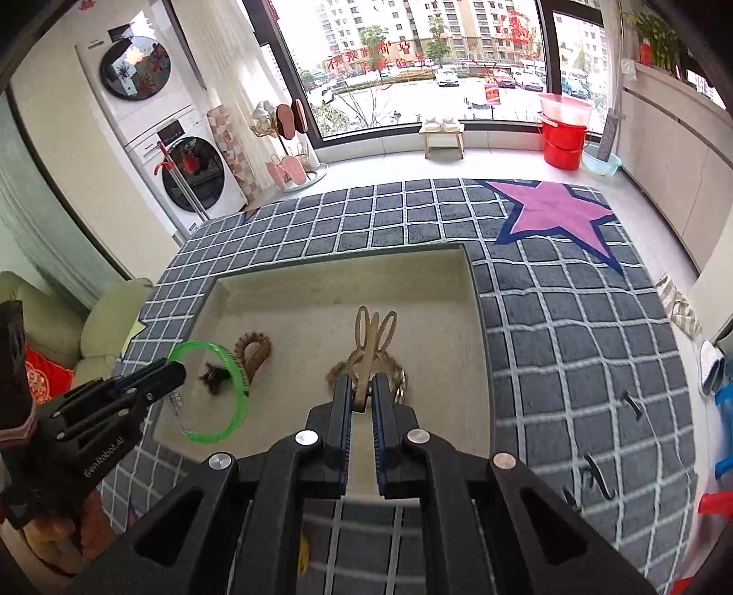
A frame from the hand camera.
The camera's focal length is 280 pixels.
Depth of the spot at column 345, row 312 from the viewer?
Around 0.268 m
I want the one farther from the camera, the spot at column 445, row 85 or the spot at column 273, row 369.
The spot at column 445, row 85
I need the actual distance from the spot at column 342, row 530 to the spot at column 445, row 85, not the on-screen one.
Around 2.063 m
